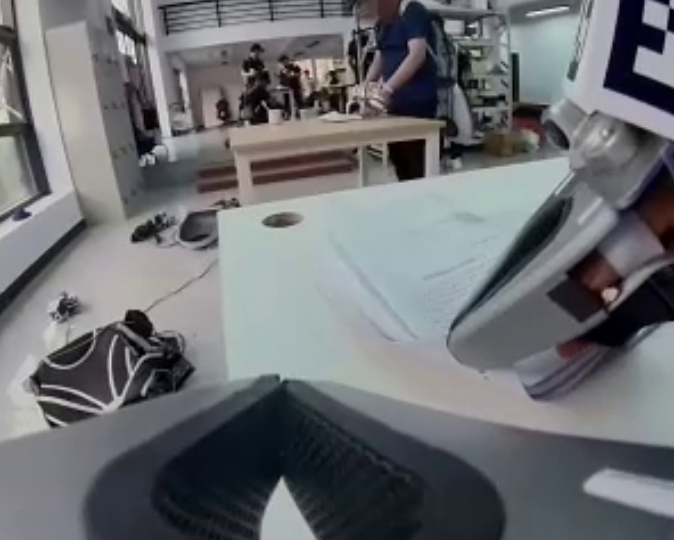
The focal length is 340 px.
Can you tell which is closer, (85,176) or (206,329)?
(206,329)

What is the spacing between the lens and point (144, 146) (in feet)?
12.455

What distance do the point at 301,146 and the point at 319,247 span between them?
114.2 cm

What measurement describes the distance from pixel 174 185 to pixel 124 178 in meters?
0.847

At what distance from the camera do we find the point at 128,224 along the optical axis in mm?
2687

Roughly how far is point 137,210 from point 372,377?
3.413 meters

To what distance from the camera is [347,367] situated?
0.759 ft

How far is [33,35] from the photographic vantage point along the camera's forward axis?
5.875 ft

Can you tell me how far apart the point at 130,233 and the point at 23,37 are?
2.078 m

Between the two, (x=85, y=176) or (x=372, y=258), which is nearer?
(x=372, y=258)

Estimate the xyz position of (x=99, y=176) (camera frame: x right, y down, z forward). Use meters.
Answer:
(-2.136, -0.800, 2.553)

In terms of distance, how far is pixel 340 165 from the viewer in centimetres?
413.8

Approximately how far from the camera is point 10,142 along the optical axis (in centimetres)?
196.8

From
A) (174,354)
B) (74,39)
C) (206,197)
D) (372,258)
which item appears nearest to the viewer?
(372,258)

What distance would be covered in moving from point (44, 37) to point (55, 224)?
1702mm

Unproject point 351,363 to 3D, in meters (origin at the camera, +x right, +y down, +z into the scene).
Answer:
(0.011, 0.063, 0.234)

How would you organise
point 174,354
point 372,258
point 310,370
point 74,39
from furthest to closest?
point 74,39 > point 174,354 > point 372,258 > point 310,370

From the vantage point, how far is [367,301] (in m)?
0.294

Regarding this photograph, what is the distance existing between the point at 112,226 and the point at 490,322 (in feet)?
10.723

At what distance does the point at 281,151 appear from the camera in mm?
1390

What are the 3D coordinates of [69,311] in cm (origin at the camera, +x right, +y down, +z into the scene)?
(-141.6, 27.3, 152.4)

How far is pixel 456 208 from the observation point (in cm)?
47.5

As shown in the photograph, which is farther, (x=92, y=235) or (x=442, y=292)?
(x=92, y=235)
